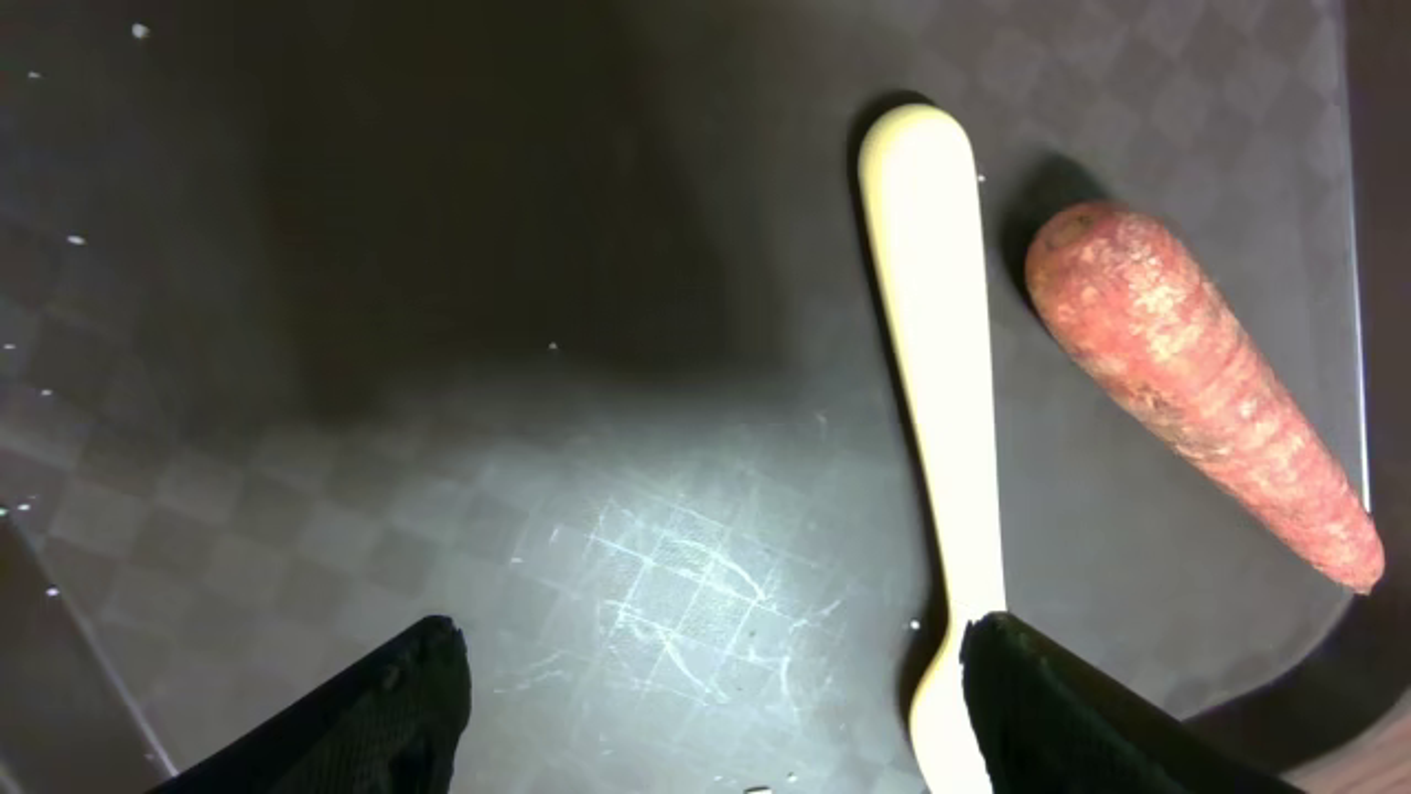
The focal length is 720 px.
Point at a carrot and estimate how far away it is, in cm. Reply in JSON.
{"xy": [1129, 305], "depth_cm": 12.4}
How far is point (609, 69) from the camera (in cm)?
12.6
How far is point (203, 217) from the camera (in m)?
0.119
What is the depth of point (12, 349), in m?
0.118
